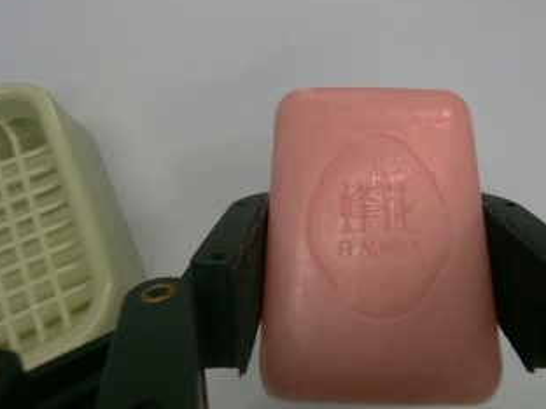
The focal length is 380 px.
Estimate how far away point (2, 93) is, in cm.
16.0
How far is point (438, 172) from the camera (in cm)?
8.0
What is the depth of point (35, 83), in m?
0.200
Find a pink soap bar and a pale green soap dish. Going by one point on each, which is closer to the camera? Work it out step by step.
Pink soap bar: pixel (380, 331), depth ≈ 7.0 cm
Pale green soap dish: pixel (51, 268), depth ≈ 14.7 cm
Compare the depths: 7.0 < 14.7
Closer: pink soap bar
